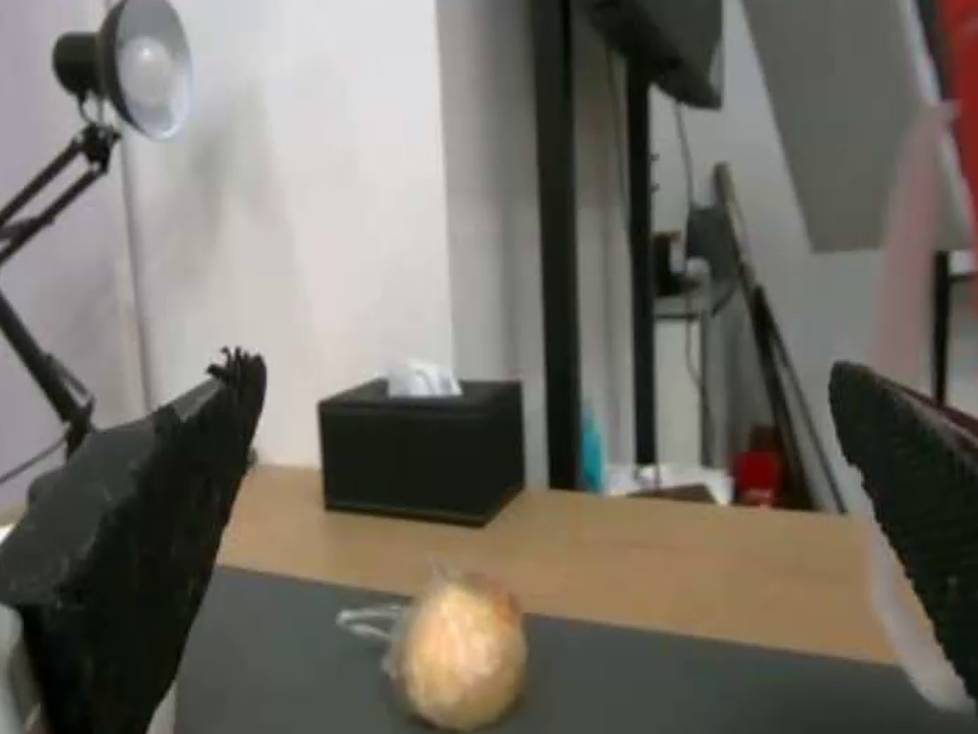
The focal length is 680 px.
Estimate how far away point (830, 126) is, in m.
1.602
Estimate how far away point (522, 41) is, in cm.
98.8
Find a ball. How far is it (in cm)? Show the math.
Position in the image: (458, 649)
Edge pixels: (392, 642), (527, 664)
Apparent size = sqrt((527 - 392)^2 + (664 - 642)^2) = 137 px
True size ≈ 8.5 cm
Distance from the camera = focal length * true size / apparent size = 680 * 8.5 / 137 = 42.2 cm
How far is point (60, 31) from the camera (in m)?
1.017
